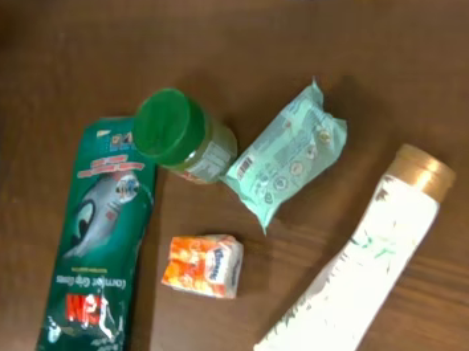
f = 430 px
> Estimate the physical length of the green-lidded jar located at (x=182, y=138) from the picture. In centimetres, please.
9.9 centimetres.
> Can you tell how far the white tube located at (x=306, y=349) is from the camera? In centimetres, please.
34.1 centimetres.
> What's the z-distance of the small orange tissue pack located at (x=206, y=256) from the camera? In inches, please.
15.8 inches.
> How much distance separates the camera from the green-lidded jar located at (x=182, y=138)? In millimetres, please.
371 millimetres.
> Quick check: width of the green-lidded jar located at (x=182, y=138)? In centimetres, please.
6.2 centimetres.
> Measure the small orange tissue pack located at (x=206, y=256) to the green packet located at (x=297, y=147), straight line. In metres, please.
0.131 metres.
